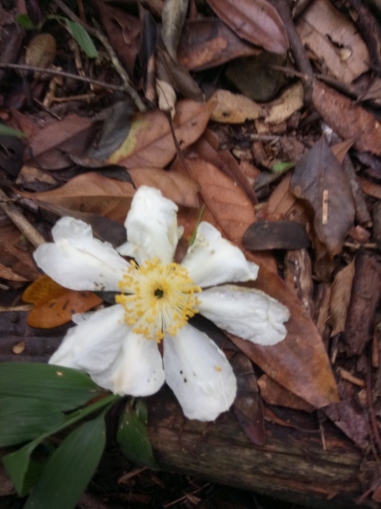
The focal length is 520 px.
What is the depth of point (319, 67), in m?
0.210
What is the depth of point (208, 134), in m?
0.203
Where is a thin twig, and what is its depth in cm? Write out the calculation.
Position in the image: (319, 77)
Opposite edges: (269, 65), (357, 93)
Size in pixels = √((357 − 269)² + (93 − 65)²) = 92 px
Physical size ≈ 3.7 cm
Depth = focal length × physical size / size in pixels = 520 × 3.7 / 92 = 20.9 cm
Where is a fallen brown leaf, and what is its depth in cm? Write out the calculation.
Position in the image: (302, 332)
Opposite edges: (198, 159), (320, 405)
Size in pixels = √((320 − 198)² + (405 − 159)²) = 275 px
Physical size ≈ 9.8 cm
Depth = focal length × physical size / size in pixels = 520 × 9.8 / 275 = 18.5 cm
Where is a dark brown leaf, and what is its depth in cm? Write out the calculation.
Position in the image: (325, 195)
Opposite edges: (313, 147), (340, 251)
Size in pixels = √((340 − 313)² + (251 − 147)²) = 107 px
Physical size ≈ 4.0 cm
Depth = focal length × physical size / size in pixels = 520 × 4.0 / 107 = 19.4 cm
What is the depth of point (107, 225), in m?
0.192
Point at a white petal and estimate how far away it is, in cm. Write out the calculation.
Position in the image: (198, 375)
Opposite edges: (178, 331), (217, 416)
Size in pixels = √((217 − 178)² + (416 − 331)²) = 94 px
Physical size ≈ 3.3 cm
Depth = focal length × physical size / size in pixels = 520 × 3.3 / 94 = 18.3 cm
